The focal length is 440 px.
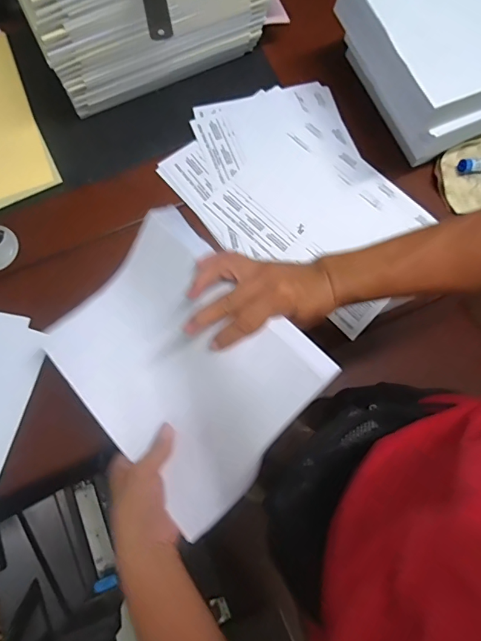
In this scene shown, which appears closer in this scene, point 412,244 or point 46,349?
point 412,244

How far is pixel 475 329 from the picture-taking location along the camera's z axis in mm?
1380

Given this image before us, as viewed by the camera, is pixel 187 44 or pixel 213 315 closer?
pixel 213 315

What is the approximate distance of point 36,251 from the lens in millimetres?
575

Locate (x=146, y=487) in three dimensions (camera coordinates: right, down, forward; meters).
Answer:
(-0.095, 0.160, 0.431)

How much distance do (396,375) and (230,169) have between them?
1092 mm

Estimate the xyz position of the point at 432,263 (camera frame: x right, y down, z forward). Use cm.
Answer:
(16.5, -5.3, 40.3)

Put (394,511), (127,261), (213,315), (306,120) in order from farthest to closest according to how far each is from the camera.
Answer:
(306,120) > (127,261) > (213,315) > (394,511)

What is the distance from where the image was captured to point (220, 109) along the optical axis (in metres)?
0.638

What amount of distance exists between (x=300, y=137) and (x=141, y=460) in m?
0.499

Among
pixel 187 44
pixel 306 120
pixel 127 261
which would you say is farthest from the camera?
pixel 306 120

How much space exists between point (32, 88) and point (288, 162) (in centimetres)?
40.7

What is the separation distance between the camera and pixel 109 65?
54.4cm

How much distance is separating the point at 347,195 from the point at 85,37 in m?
0.409

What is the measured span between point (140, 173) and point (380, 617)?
1.840ft

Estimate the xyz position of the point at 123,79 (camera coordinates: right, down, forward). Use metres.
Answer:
(-0.168, -0.345, 0.577)

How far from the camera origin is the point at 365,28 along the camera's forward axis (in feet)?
1.796

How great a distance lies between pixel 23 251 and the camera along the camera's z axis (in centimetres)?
57.5

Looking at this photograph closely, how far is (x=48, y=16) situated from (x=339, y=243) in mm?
460

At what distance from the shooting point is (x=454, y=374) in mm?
1454

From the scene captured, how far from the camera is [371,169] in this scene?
25.48 inches

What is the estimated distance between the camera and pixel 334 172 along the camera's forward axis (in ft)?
2.116

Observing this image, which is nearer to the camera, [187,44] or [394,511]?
[394,511]
